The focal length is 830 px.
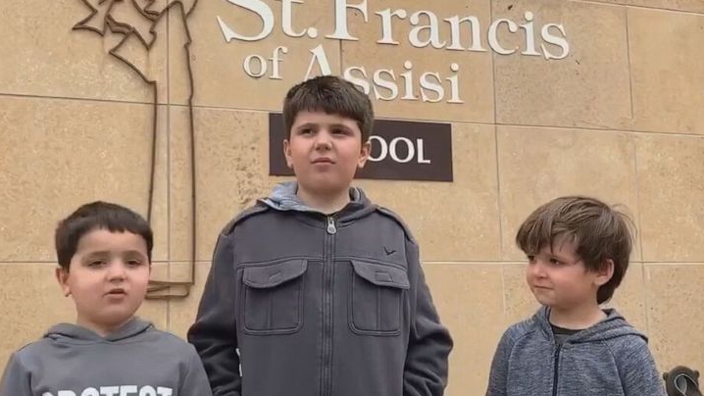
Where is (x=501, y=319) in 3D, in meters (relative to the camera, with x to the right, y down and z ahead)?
(0.79, 0.64, 4.38)

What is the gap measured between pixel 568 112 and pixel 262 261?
116 inches

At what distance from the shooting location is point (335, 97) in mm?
2265

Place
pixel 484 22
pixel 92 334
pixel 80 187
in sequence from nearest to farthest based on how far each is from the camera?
1. pixel 92 334
2. pixel 80 187
3. pixel 484 22

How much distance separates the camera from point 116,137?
3877 millimetres

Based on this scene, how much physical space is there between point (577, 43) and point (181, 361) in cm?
342

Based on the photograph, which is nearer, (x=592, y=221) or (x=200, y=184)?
(x=592, y=221)

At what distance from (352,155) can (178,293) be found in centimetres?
189

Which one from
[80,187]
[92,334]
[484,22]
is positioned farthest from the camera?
[484,22]

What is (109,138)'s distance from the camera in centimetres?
387

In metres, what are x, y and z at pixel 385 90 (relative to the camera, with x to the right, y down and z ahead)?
(0.18, -0.56, 4.33)

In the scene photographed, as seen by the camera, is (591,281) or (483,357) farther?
(483,357)

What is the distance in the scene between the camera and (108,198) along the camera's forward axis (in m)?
3.83

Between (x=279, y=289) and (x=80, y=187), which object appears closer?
(x=279, y=289)

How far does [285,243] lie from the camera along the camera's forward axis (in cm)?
221

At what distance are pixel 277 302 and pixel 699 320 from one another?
344 centimetres

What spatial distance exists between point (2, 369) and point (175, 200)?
1073 millimetres

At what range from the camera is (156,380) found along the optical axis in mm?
2049

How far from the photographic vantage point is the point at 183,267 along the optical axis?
153 inches

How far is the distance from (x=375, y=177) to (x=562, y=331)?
208 centimetres

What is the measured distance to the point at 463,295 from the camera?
14.2ft

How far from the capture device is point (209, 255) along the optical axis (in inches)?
156

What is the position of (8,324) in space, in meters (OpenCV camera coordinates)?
(-1.53, 0.56, 3.62)
